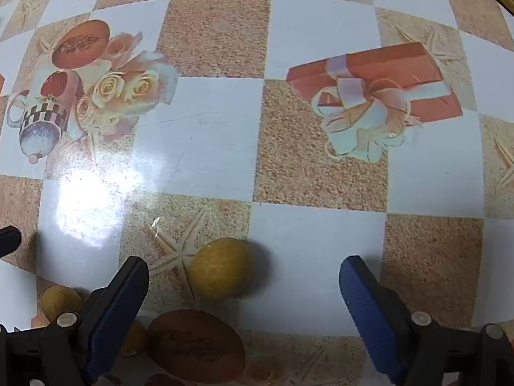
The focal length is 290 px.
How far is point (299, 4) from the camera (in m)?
0.146
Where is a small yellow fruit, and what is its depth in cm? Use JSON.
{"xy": [137, 341], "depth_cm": 11.7}
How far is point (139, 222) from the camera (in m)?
0.139
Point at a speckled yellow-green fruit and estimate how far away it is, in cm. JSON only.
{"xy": [220, 269], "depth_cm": 11.1}
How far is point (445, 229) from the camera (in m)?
0.121
